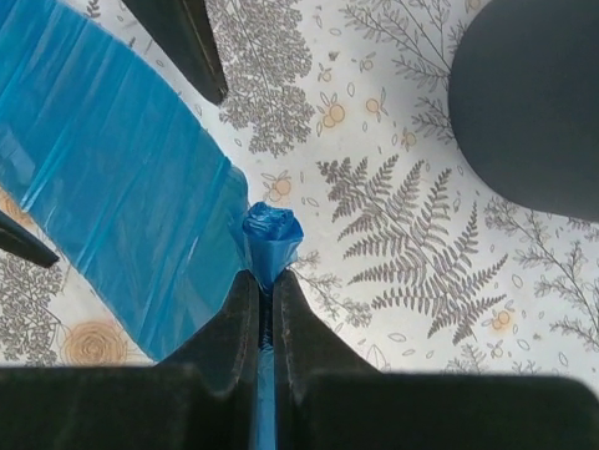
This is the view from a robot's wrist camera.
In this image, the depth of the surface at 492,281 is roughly thirty-four centimetres.
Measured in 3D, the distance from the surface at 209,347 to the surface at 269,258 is five centimetres.
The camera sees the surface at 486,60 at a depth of twenty-seven centimetres.
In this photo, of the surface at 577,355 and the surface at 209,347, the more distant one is the surface at 577,355.
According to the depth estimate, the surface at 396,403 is three centimetres from the camera.
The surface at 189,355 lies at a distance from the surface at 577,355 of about thirty-five centimetres.
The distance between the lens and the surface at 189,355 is eight centimetres.
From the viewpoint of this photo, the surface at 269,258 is thirteen centimetres away.
